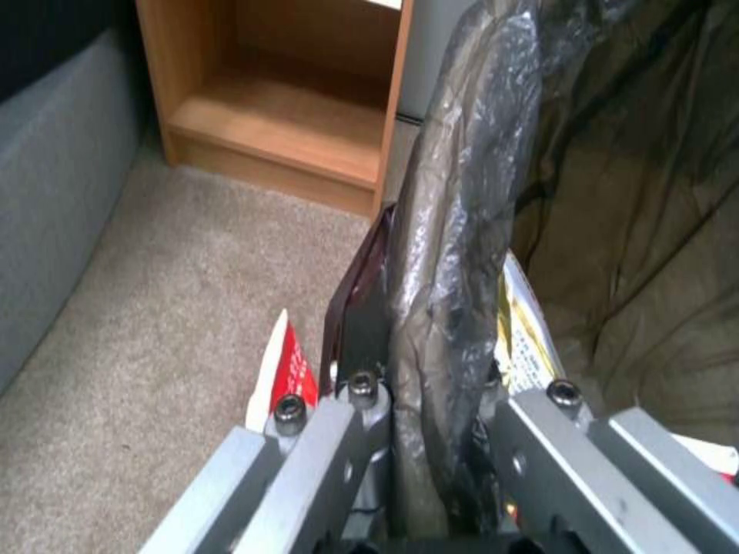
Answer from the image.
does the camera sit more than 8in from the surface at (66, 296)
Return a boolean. True
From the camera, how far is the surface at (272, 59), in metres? 0.819m
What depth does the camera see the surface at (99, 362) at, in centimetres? 47.7cm
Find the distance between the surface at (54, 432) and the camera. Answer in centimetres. 42.6cm
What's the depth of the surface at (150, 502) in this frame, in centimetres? 40.8cm
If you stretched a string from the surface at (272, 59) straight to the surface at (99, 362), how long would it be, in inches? 22.4in
